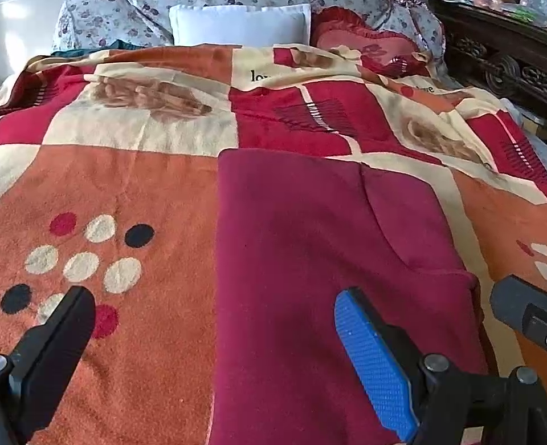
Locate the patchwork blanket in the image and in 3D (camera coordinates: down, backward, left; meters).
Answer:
(115, 198), at (-0.024, -0.341, 0.165)

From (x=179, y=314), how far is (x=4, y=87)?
0.583m

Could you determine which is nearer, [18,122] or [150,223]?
[150,223]

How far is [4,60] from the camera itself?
1.066 metres

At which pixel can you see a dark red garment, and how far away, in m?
(326, 278), 0.212 m

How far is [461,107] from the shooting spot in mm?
675

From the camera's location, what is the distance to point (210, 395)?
20.7cm

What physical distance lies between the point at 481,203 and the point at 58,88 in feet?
2.289

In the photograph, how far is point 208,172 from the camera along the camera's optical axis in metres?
0.377

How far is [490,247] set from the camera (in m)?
0.343

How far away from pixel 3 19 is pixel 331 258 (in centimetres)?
161.6

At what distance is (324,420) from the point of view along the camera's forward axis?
0.156 m

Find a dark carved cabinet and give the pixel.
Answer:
[526, 72]

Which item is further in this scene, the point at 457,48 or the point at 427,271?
the point at 457,48

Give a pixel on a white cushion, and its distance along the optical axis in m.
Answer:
(241, 24), 0.846 m

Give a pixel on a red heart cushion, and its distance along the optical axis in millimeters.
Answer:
(360, 41), 942 millimeters

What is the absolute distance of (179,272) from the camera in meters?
0.284

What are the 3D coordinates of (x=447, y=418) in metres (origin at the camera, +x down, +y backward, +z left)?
(0.042, -0.060, -0.039)

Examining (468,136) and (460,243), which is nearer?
(460,243)

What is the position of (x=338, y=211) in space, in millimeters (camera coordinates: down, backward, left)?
(-7, -257, -48)

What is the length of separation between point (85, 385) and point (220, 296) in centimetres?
11.3

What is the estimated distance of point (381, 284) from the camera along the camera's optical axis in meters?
0.215
